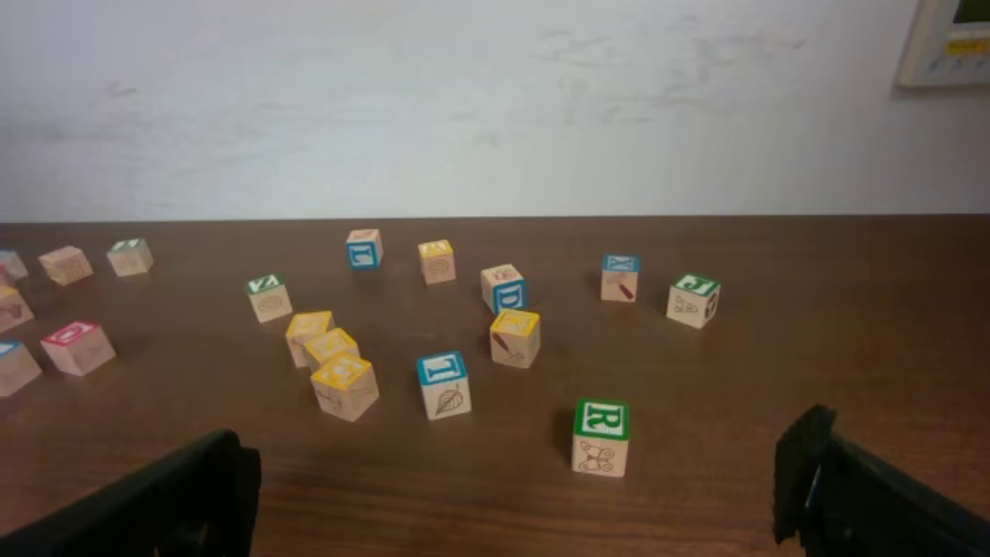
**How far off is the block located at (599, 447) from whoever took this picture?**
28.0 centimetres

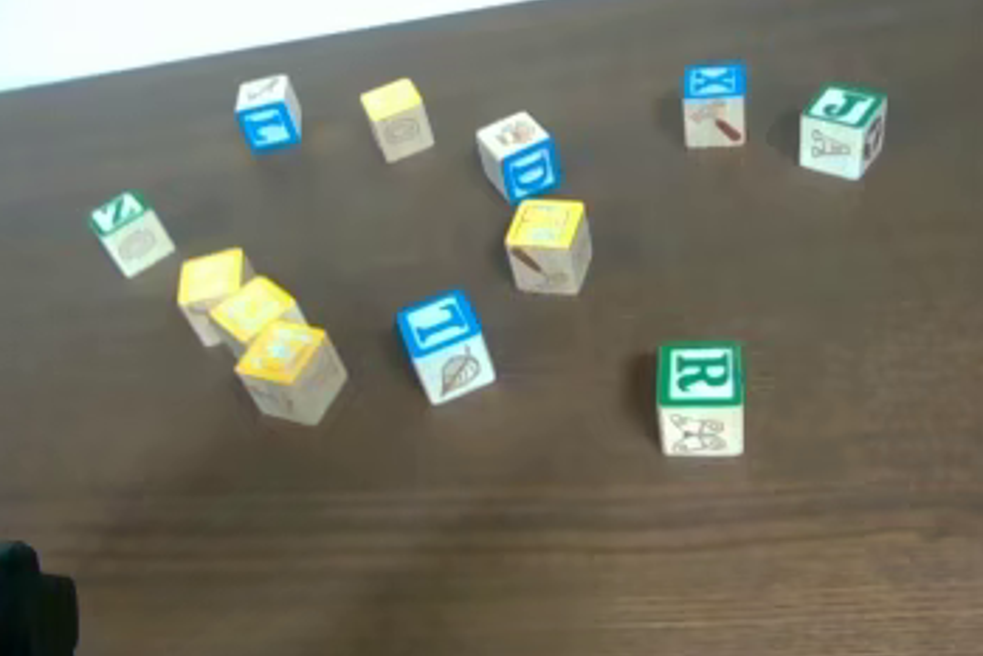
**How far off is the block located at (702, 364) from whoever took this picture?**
33.8 centimetres

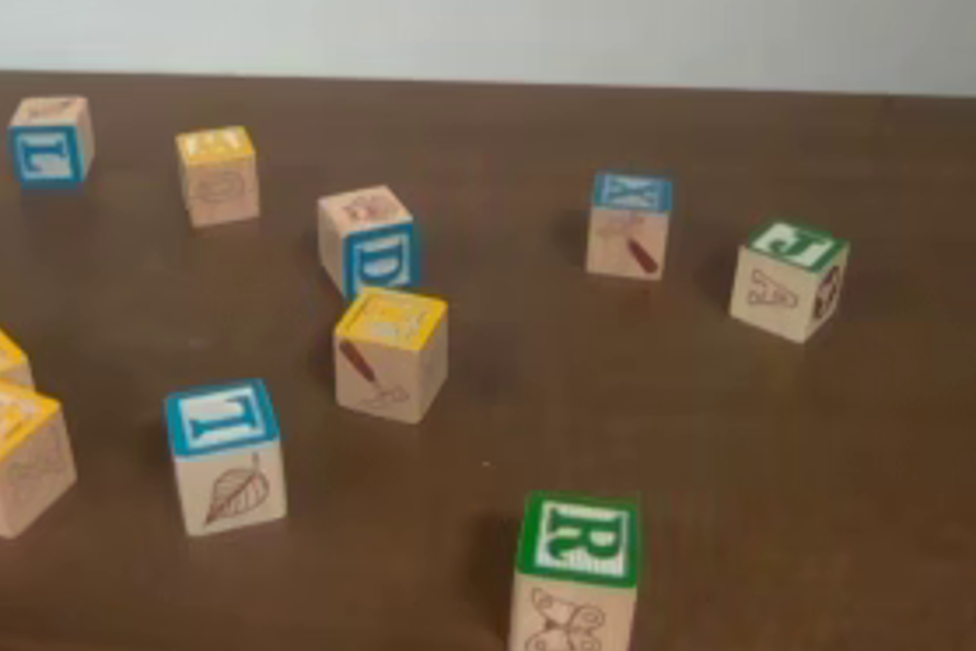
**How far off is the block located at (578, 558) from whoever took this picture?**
28.4 centimetres

